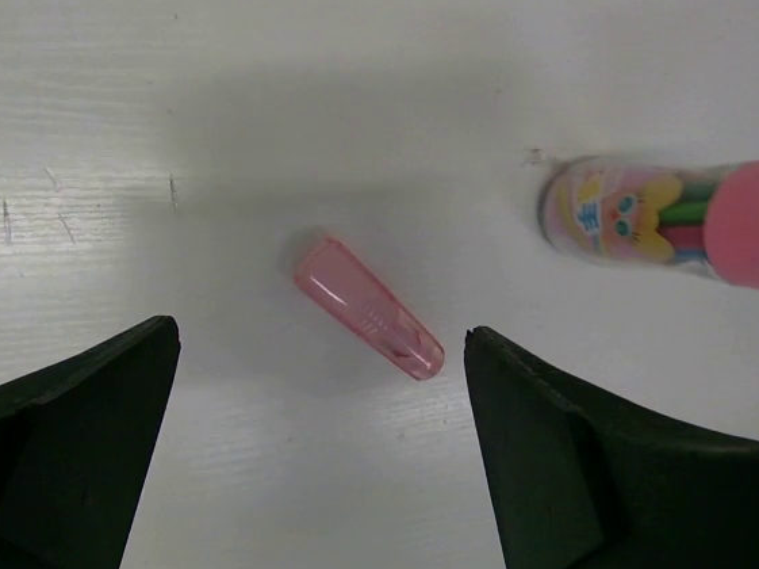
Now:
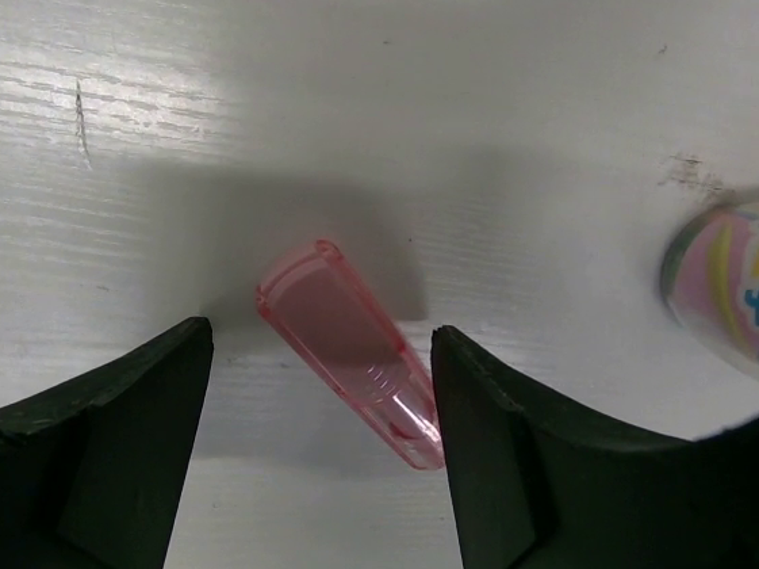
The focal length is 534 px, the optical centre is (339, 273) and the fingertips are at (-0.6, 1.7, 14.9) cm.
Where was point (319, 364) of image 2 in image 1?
[338, 314]
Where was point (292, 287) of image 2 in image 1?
[316, 267]
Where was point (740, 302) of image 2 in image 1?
[577, 221]
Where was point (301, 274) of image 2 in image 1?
[319, 259]
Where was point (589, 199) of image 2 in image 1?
[480, 184]
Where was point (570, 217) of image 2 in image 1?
[471, 197]
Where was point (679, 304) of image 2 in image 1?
[552, 234]
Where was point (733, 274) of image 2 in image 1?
[570, 207]
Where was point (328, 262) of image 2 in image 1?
[335, 249]
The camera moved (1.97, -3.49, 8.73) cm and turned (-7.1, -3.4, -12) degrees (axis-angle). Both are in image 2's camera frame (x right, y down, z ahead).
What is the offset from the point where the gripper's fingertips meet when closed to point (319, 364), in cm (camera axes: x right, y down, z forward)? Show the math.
In image 1: (338, 314)
Lens distortion: small
With the camera's turn undone = (338, 314) rotated by (7.1, 3.4, 12) degrees = (368, 250)
Disparity in y = 250 - 364 = -114 px
Pixels from centre = 250 - 273 = -23 px
Depth = (focal length · move down - pixels from centre · move ahead) / disparity = (534 · (-3.49) - (-23) · 8.73) / (-114) = (-1863.66 - (-200.79)) / (-114) = -1662.87 / (-114) = 14.6 cm
Right of the camera = (x - centre x) · depth / focal length = (319 - 339) · 14.6 / 534 = -0.5 cm
Down from the camera = (y - centre y) · depth / focal length = (364 - 273) · 14.6 / 534 = 2.5 cm
Offset = (right, down, depth) - fingertips = (-0.5, 2.5, 14.6) - (-0.6, 1.7, 14.9) = (0.1, 0.8, -0.3) cm
Between the fingers? yes
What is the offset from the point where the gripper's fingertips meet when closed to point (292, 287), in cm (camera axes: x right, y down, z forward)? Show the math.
In image 1: (316, 267)
Lens distortion: small
With the camera's turn undone = (316, 267) rotated by (7.1, 3.4, 12) degrees = (356, 199)
Disparity in y = 199 - 287 = -88 px
Pixels from centre = 199 - 273 = -74 px
Depth = (focal length · move down - pixels from centre · move ahead) / disparity = (534 · (-3.49) - (-74) · 8.73) / (-88) = (-1863.66 - (-646.02)) / (-88) = -1217.64 / (-88) = 13.8 cm
Right of the camera = (x - centre x) · depth / focal length = (292 - 339) · 13.8 / 534 = -1.2 cm
Down from the camera = (y - centre y) · depth / focal length = (287 - 273) · 13.8 / 534 = 0.4 cm
Offset = (right, down, depth) - fingertips = (-1.2, 0.4, 13.8) - (-0.6, 1.7, 14.9) = (-0.6, -1.3, -1.1) cm
Between the fingers? maybe
